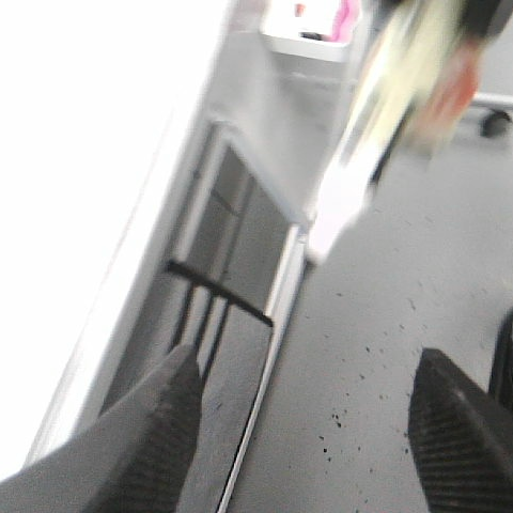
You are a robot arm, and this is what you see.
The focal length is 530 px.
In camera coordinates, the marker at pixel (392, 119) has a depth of 125 millimeters.
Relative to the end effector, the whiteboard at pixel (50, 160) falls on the left.
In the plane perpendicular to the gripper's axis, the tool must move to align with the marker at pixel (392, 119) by 21 millimeters to the right and 54 millimeters up.
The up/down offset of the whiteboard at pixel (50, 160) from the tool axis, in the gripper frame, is 8 millimeters up.
